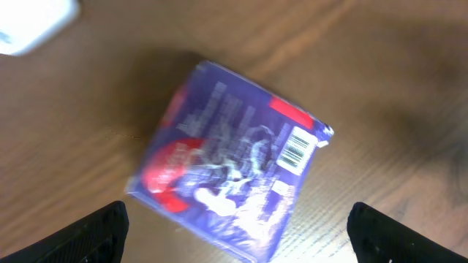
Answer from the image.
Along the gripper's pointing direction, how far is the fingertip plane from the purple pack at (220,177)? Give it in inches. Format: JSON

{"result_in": 2.7}

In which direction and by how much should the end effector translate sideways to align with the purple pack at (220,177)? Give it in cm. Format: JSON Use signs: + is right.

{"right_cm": -1.0}

